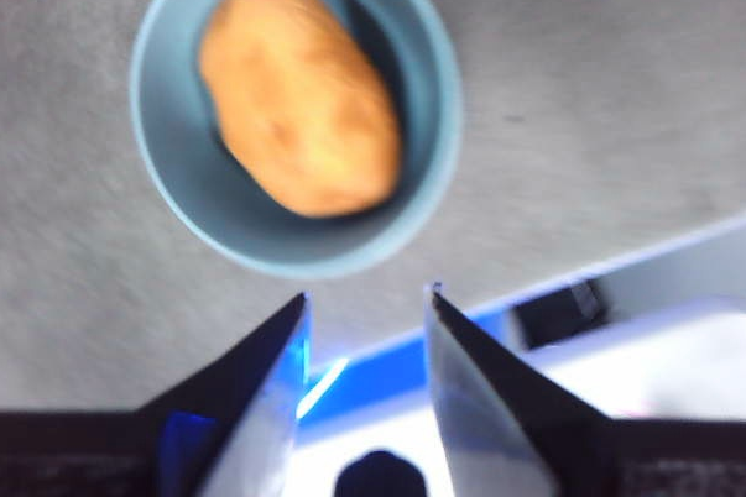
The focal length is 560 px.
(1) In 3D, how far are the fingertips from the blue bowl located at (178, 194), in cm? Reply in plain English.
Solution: Straight-line range from the fingertips to the blue bowl: 12.7 centimetres.
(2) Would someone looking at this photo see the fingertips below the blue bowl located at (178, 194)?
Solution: Yes.
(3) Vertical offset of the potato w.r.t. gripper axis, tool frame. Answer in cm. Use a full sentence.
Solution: Aligning the fingers with the potato, as seen in the wrist camera, takes a vertical move of 3.4 centimetres up.
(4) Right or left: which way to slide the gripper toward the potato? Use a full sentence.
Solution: Relative to my fingers, the potato is on my left.
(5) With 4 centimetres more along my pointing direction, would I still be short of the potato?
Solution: Yes.
